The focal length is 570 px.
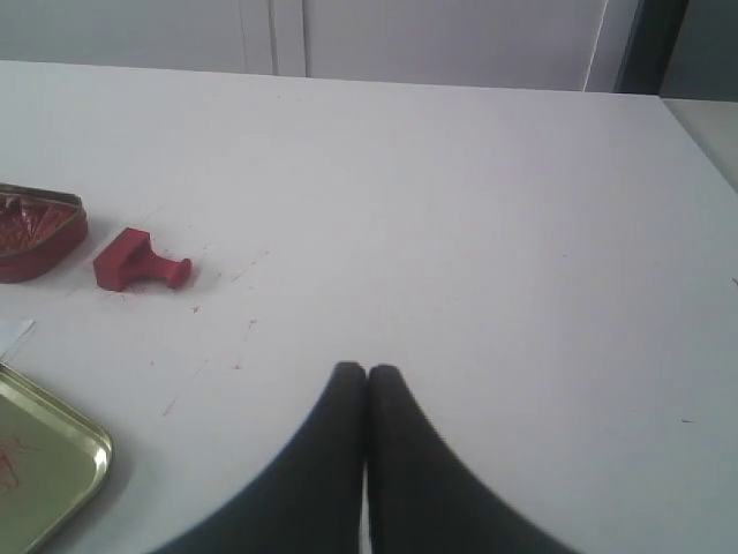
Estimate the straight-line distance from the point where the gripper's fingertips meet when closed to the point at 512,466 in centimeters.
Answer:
19.6

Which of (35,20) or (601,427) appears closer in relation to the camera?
(601,427)

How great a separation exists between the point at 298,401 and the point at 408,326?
3.48 inches

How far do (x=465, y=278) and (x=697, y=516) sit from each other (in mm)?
191

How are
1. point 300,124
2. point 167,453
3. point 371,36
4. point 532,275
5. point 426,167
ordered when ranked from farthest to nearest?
point 371,36, point 300,124, point 426,167, point 532,275, point 167,453

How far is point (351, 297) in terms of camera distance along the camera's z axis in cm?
38.5

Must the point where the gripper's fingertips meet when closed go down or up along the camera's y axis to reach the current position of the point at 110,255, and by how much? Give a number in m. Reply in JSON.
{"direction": "up", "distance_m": 0.030}

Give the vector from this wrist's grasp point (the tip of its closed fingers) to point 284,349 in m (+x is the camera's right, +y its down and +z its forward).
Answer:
(-0.050, 0.026, 0.226)

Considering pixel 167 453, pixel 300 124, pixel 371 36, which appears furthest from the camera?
pixel 371 36

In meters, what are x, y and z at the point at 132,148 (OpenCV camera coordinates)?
(-0.230, -0.103, 0.561)

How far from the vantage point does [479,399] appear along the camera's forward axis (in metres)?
0.318

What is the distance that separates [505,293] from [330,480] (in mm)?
333

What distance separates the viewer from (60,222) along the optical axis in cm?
41.8

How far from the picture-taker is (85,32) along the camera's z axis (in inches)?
32.87

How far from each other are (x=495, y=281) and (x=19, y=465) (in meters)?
0.298

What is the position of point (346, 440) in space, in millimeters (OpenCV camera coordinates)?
(-3, 27, 84)

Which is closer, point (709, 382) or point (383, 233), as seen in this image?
point (709, 382)

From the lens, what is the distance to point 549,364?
1.115 feet

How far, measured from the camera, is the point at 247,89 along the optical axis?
68.9cm

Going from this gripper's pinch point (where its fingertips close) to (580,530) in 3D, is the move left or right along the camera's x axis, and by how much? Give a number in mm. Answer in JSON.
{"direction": "right", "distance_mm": 98}

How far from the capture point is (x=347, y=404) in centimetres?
9.4

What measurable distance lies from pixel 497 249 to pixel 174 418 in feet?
0.833

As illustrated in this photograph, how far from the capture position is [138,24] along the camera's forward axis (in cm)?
81.8

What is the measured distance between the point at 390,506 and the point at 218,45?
0.843m

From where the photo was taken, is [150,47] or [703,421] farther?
[150,47]

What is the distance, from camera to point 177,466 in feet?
0.927

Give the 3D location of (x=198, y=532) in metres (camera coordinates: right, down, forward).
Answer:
(-0.019, 0.031, 0.064)
